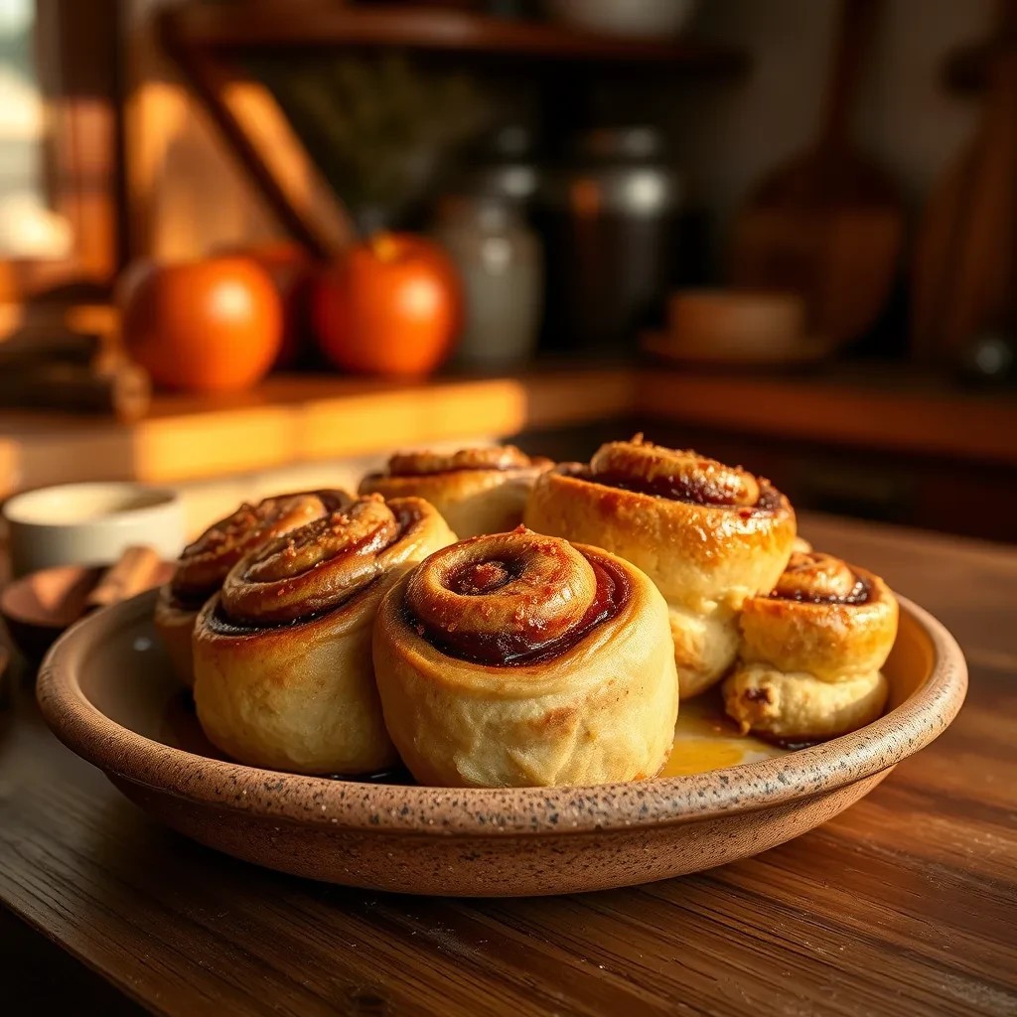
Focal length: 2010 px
depth check: the golden brown pastry located at 526,665 vs the cinnamon stick located at 125,578, which is farther
Answer in a sentence.
Of the golden brown pastry located at 526,665 and the cinnamon stick located at 125,578, the one sitting further away is the cinnamon stick.
how far away is point 655,825 from the camera in this shot
Report lengths in millimeters. Answer in a sentence.
The range from the camera to point 655,825 is 516 mm.
how far away is the bowl rim located at 485,803 from the golden brown pastry located at 526,665
Report lengths in millimeters. Answer in a sentence.
Going straight from the golden brown pastry located at 526,665 to the bowl rim located at 485,803 covers 48 mm.
From this vantage point, how far off is the bowl rim located at 485,803? Report lengths in millimeters. Answer in a sentence.
The bowl rim located at 485,803 sits 511 mm from the camera.
how far away is point 128,537 from the camera in this shot
Report lengths in millimeters. Answer in a sentence.
Point 128,537 has a depth from the camera of 821 mm.
Tell me the distance from the viewpoint to point 734,611. Report lengths in millimeters. Answer in a sentence.
The distance between the lens and point 734,611 is 620 mm.
Camera-to-point 922,858 range? Report lengths in millimeters. Answer in a sentence.
Along the camera's viewing axis, point 922,858 is 582 mm out.
